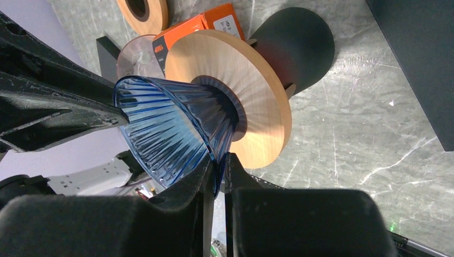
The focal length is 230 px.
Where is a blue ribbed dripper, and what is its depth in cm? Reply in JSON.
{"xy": [194, 116], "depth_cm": 12.4}
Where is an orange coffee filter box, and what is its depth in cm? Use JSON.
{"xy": [218, 19], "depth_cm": 27.4}
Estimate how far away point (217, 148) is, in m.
0.130
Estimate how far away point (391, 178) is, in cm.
28.8
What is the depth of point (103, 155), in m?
0.894
